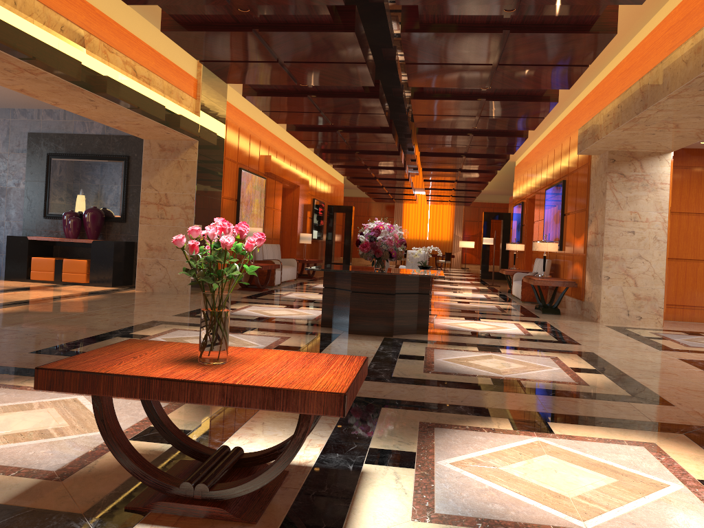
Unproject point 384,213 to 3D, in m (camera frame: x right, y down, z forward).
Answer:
(1.86, -1.49, 34.76)

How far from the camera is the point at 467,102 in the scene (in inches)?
364

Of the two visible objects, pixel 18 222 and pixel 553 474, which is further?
pixel 18 222

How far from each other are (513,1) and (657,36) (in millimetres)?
3194

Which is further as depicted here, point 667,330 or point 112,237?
point 112,237

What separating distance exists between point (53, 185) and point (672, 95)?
36.5 ft

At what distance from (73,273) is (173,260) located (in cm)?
213

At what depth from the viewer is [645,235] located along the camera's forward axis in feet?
31.3

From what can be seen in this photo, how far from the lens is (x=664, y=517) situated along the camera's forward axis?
2491 millimetres

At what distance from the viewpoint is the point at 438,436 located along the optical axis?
340cm

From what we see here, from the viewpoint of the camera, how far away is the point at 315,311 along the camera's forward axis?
9.26m

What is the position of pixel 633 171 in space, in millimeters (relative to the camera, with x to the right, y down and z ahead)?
(4425, -1070, 9575)

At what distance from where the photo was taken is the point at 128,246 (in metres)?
11.9

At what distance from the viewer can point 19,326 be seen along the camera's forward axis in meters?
6.38

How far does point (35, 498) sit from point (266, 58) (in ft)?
20.0

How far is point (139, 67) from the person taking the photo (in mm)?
8812

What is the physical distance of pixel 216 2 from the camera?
581cm

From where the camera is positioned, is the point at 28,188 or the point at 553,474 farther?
the point at 28,188

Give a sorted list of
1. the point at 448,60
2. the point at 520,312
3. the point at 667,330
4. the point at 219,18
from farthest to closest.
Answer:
the point at 520,312 → the point at 667,330 → the point at 448,60 → the point at 219,18

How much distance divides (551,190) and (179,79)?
8.32 metres

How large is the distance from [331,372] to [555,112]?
40.6ft

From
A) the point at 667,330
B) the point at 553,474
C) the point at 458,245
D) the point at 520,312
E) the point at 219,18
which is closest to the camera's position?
the point at 553,474

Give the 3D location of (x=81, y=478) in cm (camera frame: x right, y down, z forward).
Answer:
(-115, 101, 258)
